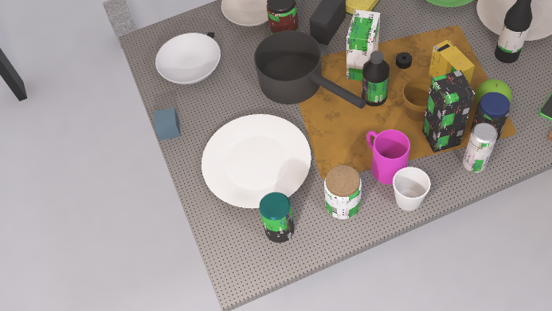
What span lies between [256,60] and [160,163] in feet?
3.48

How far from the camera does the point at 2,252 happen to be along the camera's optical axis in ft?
7.68

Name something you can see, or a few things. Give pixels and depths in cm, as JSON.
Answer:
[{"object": "gear", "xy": [403, 61], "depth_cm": 158.1}]

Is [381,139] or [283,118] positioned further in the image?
[283,118]

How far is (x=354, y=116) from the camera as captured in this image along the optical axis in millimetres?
1531

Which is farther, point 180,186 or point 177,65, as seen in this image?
point 177,65

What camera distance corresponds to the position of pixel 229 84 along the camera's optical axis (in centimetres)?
162.5

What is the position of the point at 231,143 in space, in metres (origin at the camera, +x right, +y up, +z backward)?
(-0.110, 0.029, -1.515)

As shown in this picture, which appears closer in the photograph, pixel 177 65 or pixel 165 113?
pixel 165 113

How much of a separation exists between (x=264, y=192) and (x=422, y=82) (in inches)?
18.37

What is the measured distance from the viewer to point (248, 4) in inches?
69.73

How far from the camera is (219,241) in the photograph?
1.39 m

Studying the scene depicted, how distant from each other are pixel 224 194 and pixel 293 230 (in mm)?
186

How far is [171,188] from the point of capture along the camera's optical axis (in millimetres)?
2421

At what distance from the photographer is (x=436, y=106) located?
1340mm

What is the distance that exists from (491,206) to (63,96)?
73.13 inches

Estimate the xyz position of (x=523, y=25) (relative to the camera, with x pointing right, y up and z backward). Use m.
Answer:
(0.587, 0.307, -1.460)

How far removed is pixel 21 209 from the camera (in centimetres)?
243.5
